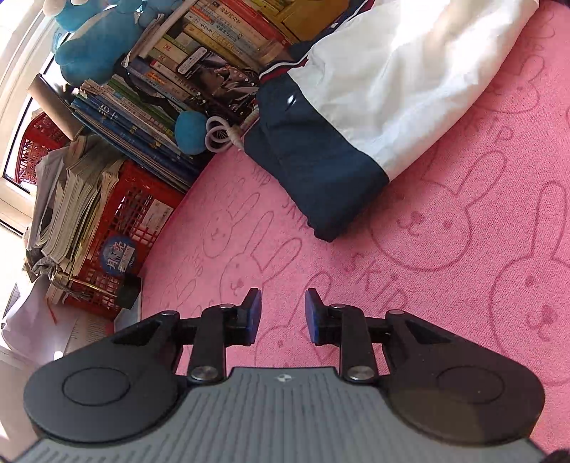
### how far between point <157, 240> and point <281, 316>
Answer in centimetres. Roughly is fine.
38 centimetres

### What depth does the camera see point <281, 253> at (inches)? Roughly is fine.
9 inches

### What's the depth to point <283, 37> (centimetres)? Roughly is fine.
41 centimetres

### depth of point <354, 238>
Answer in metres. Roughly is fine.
0.18 metres

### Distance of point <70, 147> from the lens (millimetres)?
340 millimetres

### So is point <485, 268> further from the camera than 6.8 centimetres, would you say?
yes

